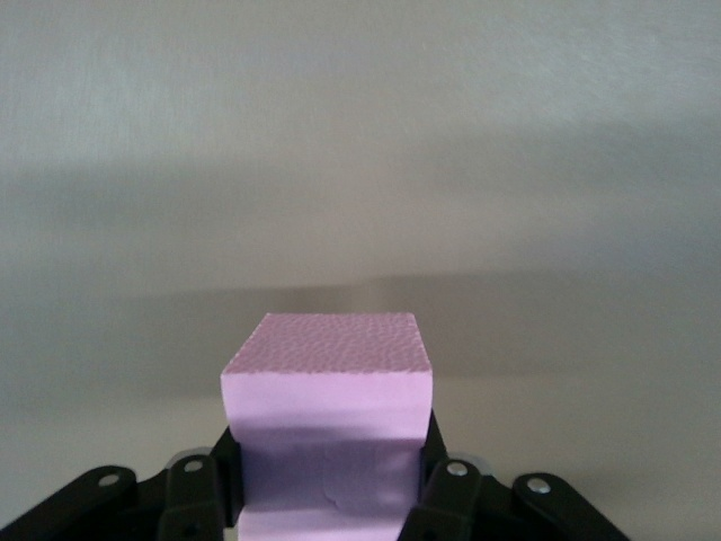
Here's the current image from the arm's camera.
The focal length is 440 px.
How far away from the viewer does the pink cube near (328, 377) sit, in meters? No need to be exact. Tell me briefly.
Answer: 0.12 m.
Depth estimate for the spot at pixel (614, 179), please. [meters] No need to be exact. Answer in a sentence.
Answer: It's 0.22 m away.
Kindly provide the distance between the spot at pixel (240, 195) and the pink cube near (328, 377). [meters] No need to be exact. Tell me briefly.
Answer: About 0.14 m apart.
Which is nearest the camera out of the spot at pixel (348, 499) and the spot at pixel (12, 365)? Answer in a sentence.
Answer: I'd say the spot at pixel (348, 499).
